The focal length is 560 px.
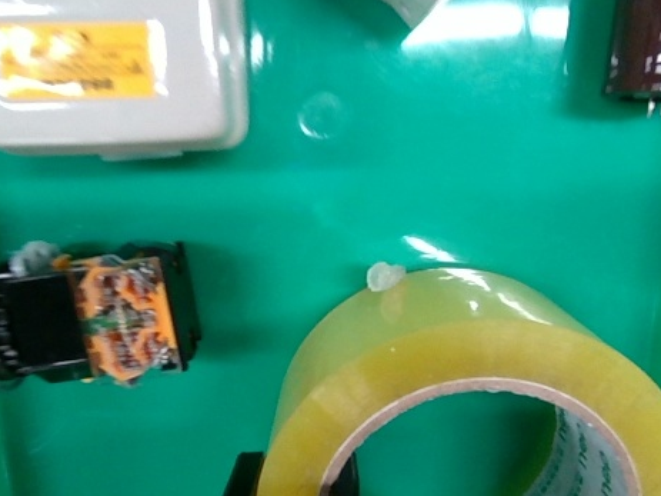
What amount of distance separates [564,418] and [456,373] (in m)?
0.074

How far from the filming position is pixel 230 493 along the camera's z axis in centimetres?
13.3

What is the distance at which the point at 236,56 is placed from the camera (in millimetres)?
122

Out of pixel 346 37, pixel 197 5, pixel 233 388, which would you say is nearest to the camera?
pixel 197 5

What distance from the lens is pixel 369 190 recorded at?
0.549 feet

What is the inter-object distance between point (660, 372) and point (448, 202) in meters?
0.092

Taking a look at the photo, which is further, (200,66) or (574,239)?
(574,239)

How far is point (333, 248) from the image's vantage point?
170 mm

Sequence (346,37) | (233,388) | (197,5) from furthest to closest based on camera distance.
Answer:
(233,388), (346,37), (197,5)

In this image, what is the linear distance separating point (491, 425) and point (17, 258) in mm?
153

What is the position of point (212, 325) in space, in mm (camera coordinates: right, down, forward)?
(-37, 24, 174)

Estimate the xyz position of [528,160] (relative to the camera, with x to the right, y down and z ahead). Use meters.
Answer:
(0.060, -0.026, 0.168)

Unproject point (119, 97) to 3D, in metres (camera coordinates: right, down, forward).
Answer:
(-0.043, -0.030, 0.113)

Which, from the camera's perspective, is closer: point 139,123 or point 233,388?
point 139,123

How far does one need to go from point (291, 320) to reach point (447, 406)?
0.197 feet

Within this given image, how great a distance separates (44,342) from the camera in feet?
0.469

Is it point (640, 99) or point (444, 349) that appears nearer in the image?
point (444, 349)

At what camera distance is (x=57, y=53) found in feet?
0.360

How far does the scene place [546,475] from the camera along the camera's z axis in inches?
7.28

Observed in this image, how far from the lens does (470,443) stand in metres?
0.186

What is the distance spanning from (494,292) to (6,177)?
0.143 meters

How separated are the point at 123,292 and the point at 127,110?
5.1 centimetres

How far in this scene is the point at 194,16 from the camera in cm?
11.1
